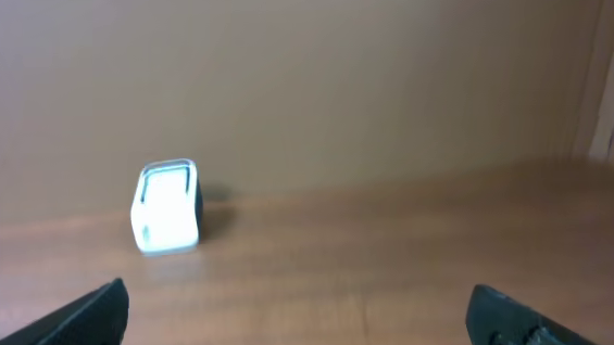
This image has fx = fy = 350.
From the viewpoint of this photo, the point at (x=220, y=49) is 0.546 m away.
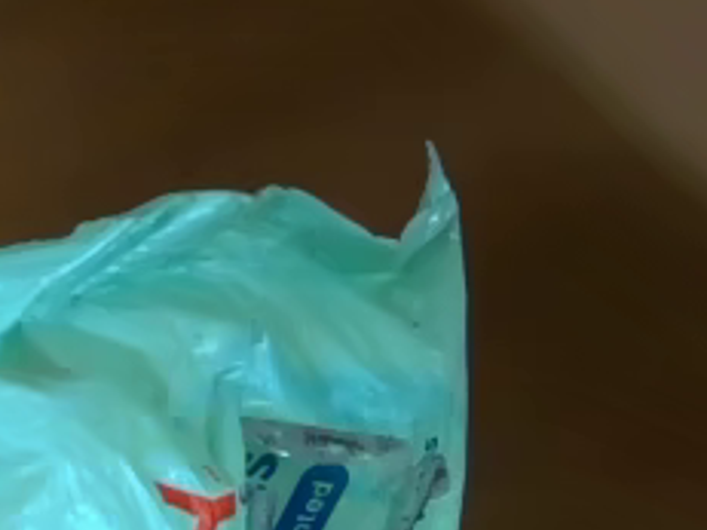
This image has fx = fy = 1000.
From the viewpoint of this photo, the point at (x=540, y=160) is 0.440 m away.
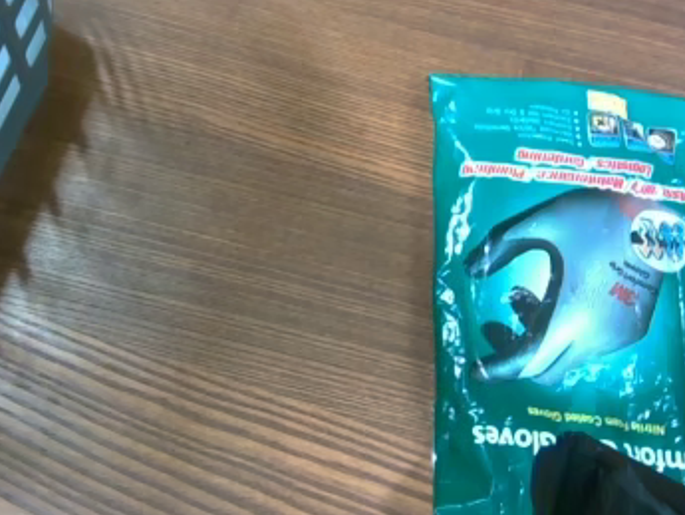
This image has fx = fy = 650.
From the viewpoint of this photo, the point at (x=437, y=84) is 0.352 m away.
